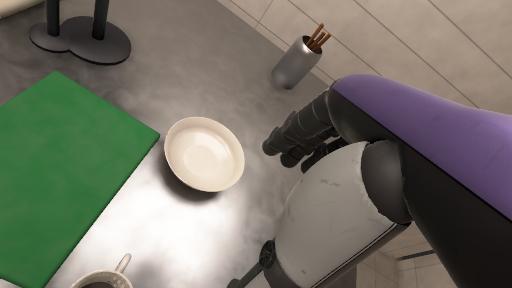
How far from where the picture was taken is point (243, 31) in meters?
1.09

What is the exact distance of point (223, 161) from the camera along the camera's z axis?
0.70 metres

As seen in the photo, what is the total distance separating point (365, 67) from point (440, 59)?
0.912 feet

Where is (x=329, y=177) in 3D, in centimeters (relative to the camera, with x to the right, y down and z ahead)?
(3.5, 1.6, 12.9)

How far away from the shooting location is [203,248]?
57.8 centimetres

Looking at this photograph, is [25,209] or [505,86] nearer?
[25,209]

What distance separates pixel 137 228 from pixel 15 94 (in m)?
0.36

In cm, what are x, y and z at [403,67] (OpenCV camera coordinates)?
(62.2, -32.3, 115.3)

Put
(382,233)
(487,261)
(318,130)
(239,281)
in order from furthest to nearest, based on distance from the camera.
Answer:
(318,130) > (239,281) > (382,233) > (487,261)

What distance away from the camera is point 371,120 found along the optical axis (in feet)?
0.46

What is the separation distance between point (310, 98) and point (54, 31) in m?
0.83

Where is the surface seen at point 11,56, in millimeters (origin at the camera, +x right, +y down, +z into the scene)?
(-514, -184, 574)

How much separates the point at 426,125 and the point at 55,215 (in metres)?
0.55

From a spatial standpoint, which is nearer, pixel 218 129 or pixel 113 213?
pixel 113 213

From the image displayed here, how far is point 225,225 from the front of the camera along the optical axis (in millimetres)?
630

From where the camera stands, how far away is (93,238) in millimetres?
487

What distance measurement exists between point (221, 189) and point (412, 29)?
0.97m

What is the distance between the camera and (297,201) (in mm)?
141

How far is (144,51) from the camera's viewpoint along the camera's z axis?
0.77 metres

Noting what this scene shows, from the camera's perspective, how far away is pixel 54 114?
0.54 metres

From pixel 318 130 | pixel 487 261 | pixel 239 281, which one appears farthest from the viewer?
pixel 318 130

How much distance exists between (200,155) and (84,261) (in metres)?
0.32

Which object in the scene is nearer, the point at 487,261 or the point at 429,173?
the point at 487,261
